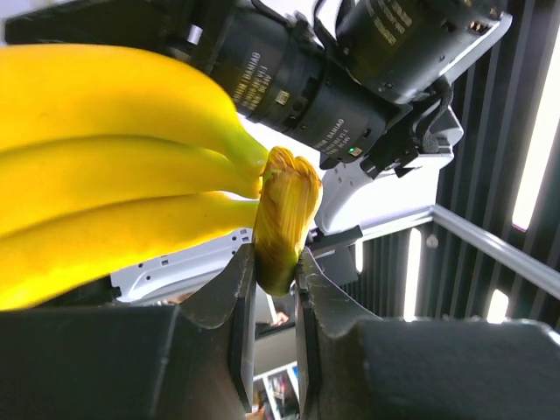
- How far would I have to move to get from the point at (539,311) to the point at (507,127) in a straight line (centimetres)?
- My estimate is 121.8 centimetres.
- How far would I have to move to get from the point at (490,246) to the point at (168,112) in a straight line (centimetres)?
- My estimate is 88.1 centimetres.
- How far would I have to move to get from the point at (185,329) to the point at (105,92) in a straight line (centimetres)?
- My estimate is 10.4 centimetres.
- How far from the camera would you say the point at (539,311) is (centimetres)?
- About 220.4 centimetres.
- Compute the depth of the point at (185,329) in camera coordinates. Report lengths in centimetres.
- Depth: 4.0 centimetres.
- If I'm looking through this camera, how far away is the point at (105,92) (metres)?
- Somewhere near 0.114 metres.
